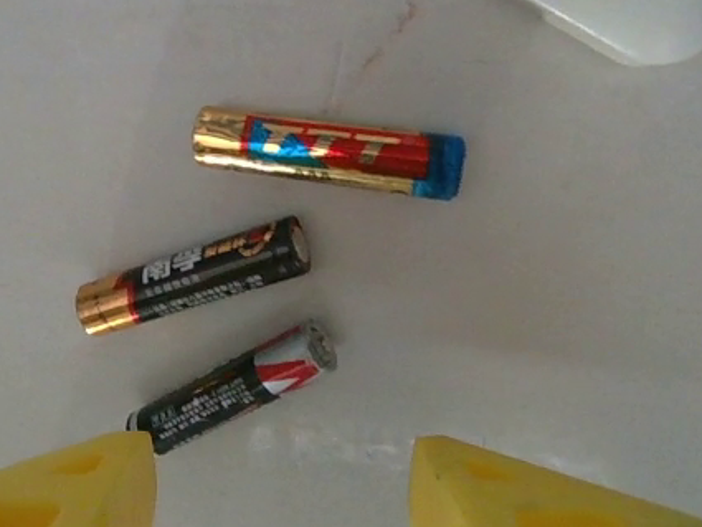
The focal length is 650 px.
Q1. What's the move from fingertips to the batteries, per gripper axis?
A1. left: 0.015 m / up: 0.017 m / forward: 0.026 m

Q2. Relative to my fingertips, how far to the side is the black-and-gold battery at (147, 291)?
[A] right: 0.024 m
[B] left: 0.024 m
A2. [B]

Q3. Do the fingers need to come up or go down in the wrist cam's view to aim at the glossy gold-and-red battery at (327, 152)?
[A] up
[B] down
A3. [A]

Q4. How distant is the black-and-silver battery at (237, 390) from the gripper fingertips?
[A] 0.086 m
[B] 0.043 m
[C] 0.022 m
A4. [C]

